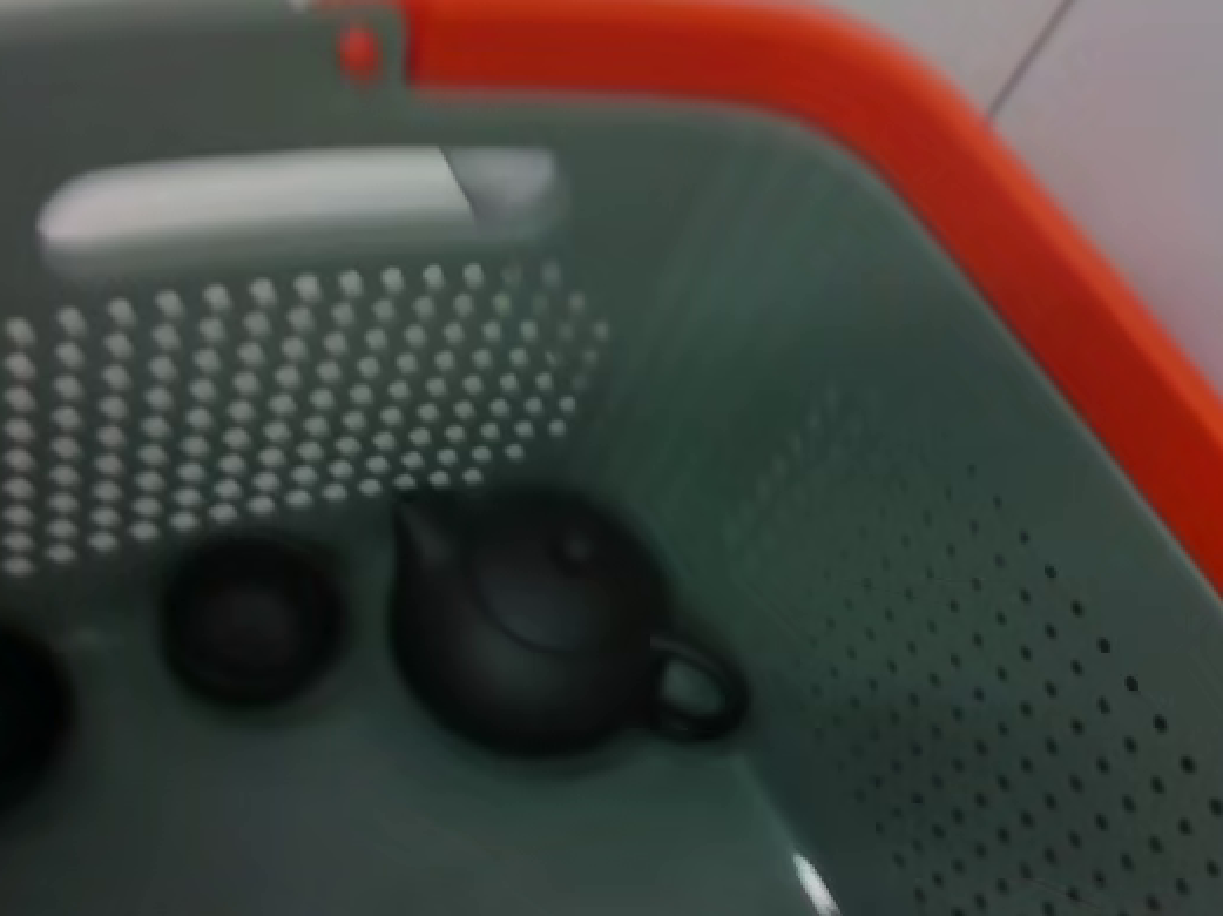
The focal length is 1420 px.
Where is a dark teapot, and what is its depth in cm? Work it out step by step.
Location: (534, 635)
Endpoints: (392, 629), (670, 612)
Span in pixels = √((670 - 392)² + (629 - 612)²) = 279 px
Physical span ≈ 7.7 cm
Distance = focal length · physical span / span in pixels = 1420 · 7.7 / 279 = 39.2 cm
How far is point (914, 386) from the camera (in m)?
0.343
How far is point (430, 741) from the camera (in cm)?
39.4
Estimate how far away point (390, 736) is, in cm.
39.1
